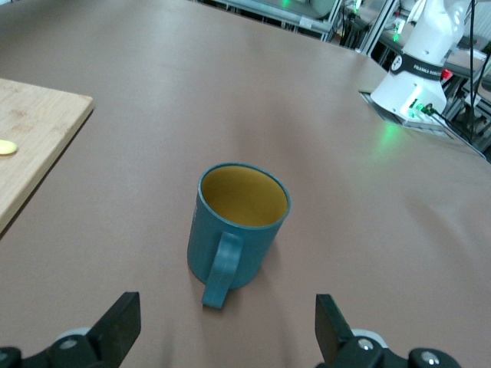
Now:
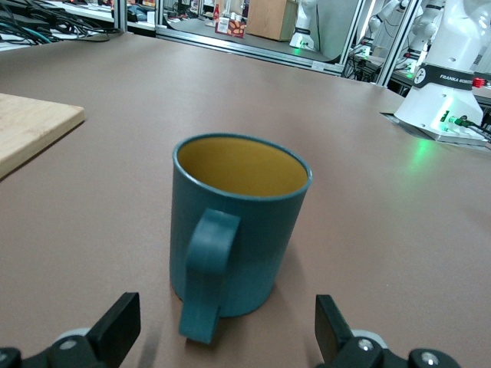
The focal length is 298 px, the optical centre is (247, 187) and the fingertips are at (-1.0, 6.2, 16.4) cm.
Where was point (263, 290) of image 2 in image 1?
[252, 272]
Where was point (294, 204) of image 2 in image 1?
[277, 228]
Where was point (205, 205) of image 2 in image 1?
[222, 230]
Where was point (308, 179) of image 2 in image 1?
[288, 208]
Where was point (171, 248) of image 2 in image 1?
[190, 241]
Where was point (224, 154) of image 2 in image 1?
[231, 181]
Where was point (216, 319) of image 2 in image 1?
[226, 294]
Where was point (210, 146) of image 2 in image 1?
[221, 174]
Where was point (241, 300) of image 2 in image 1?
[239, 279]
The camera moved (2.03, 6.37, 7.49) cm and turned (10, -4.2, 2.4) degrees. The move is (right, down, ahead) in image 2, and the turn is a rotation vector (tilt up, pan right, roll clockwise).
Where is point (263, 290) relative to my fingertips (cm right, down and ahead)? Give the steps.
In image 1: (252, 272)
Lens distortion: small
With the camera's turn undone = (252, 272) rotated by (-10, 4.2, -2.4) degrees = (280, 332)
Disparity in y = 332 - 290 = 42 px
Pixels from centre = 332 - 187 = 145 px
Depth = (focal length * move down - pixels from centre * move ahead) / disparity = (298 * 6.37 - 145 * 7.49) / 42 = (1898.26 - 1086.05) / 42 = 812.21 / 42 = 19.3 cm
Right of the camera = (x - centre x) * depth / focal length = (263 - 247) * 19.3 / 298 = 1.0 cm
Down from the camera = (y - centre y) * depth / focal length = (290 - 187) * 19.3 / 298 = 6.7 cm
Offset = (right, down, depth) - fingertips = (1.0, 6.7, 19.3) - (-1.0, 6.2, 16.4) = (2.0, 0.5, 2.9) cm
If I closed now, would that point be between the fingertips? no
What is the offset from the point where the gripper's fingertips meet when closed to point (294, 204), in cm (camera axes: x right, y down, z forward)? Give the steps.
In image 1: (277, 228)
Lens distortion: small
With the camera's turn undone = (277, 228) rotated by (-10, 4.2, -2.4) degrees = (304, 282)
Disparity in y = 282 - 204 = 78 px
Pixels from centre = 282 - 187 = 95 px
Depth = (focal length * move down - pixels from centre * move ahead) / disparity = (298 * 6.37 - 95 * 7.49) / 78 = (1898.26 - 711.55) / 78 = 1186.71 / 78 = 15.2 cm
Right of the camera = (x - centre x) * depth / focal length = (294 - 247) * 15.2 / 298 = 2.4 cm
Down from the camera = (y - centre y) * depth / focal length = (204 - 187) * 15.2 / 298 = 0.9 cm
Offset = (right, down, depth) - fingertips = (2.4, 0.9, 15.2) - (-1.0, 6.2, 16.4) = (3.4, -5.3, -1.2) cm
If I closed now, would that point be between the fingertips? no
